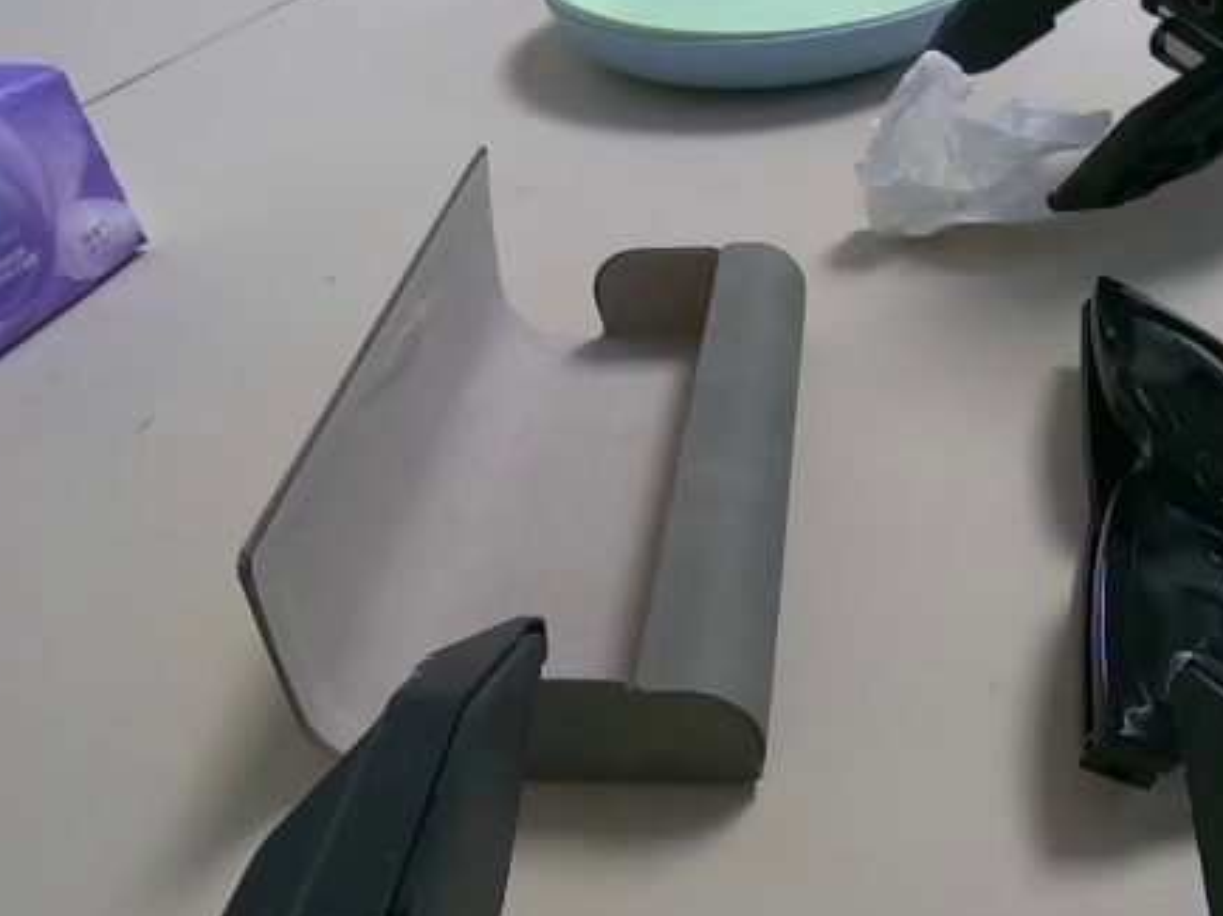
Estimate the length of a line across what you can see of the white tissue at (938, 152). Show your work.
Physical size ~ 5.6 cm
Endpoints: (874, 130), (1046, 191)
Size in pixels = sqrt((1046 - 874)**2 + (191 - 130)**2) = 182 px
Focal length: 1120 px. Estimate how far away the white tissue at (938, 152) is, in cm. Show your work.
Distance from the camera = focal length * physical size / size in pixels = 1120 * 5.6 / 182 = 34.5 cm
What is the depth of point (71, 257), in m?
0.350
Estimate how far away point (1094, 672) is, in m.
0.199
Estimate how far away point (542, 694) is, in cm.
19.5
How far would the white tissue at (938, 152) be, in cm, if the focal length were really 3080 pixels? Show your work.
Distance from the camera = focal length * physical size / size in pixels = 3080 * 5.6 / 182 = 94.8 cm
